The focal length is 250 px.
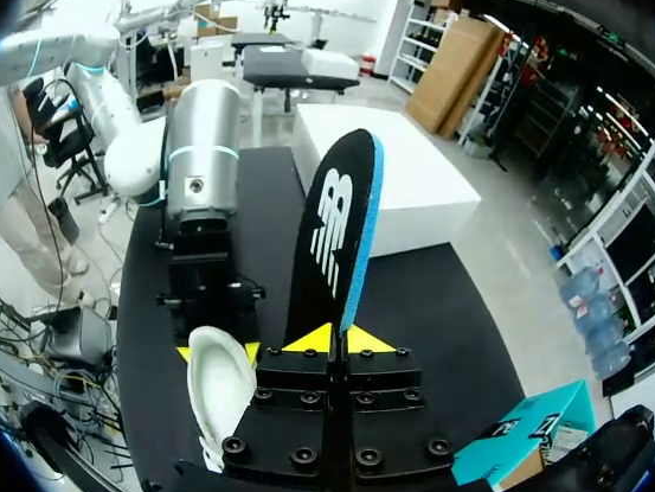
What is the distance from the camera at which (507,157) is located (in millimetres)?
3129

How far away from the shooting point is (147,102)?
153.9 centimetres

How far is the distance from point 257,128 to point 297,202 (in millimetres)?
1163

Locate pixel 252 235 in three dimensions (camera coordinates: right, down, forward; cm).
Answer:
(-14.3, -2.0, 46.7)

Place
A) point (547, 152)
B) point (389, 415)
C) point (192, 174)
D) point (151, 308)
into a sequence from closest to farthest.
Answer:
point (389, 415), point (192, 174), point (151, 308), point (547, 152)

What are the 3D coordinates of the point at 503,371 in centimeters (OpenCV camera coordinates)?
(34.3, 25.5, 36.0)

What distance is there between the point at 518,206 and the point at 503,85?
5.044ft

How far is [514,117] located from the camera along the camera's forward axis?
96.02 inches

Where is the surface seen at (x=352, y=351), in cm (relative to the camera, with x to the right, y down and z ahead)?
(0.9, 4.1, 9.1)

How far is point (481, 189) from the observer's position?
7.442 ft

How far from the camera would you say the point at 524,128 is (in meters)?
3.306

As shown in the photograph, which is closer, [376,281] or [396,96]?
[376,281]

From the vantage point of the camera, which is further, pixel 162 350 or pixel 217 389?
pixel 162 350

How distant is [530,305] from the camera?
1442 millimetres

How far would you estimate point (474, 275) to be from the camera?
1540 millimetres

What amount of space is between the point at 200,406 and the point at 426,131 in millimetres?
3502

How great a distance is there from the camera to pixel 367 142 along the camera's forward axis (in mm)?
114

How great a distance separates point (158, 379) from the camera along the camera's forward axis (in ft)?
0.902

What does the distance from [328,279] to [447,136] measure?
3.493 m

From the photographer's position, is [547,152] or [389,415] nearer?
[389,415]

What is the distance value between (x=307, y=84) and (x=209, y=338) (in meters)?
1.416

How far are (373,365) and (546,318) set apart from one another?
223.6cm

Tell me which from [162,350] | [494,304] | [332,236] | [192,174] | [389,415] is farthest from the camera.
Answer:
[494,304]
